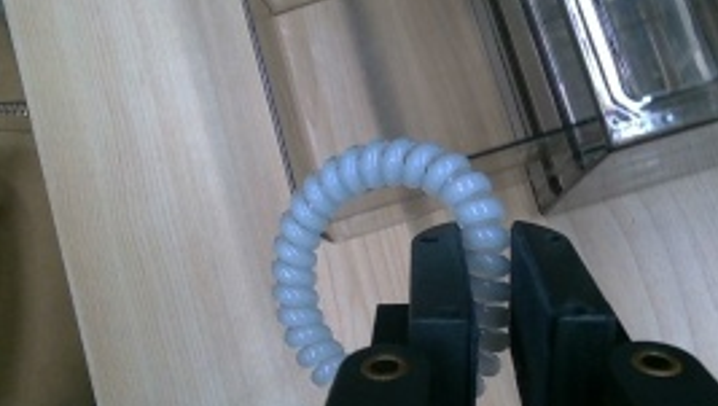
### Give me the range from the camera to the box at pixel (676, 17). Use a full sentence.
The z-distance from the camera to the box at pixel (676, 17) is 14.4 cm.

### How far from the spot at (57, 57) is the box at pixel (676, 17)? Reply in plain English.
Straight-line distance, the box at pixel (676, 17) to the spot at (57, 57): 25.9 cm.

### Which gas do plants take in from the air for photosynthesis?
Carbon dioxide

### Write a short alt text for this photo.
A black robot gripper holds a pale blue coiled ring above a light wooden surface with clear containers.

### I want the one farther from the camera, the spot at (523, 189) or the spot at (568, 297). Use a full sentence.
Measured from the camera, the farther of the spot at (523, 189) and the spot at (568, 297) is the spot at (523, 189).

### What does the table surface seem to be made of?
Light wood or wood laminate

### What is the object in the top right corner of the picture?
It is a clear, smoky-tinted plastic container.

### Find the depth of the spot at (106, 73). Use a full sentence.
From the viewpoint of this photo, the spot at (106, 73) is 28.1 cm away.

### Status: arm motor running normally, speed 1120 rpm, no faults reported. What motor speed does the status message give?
1120 rpm

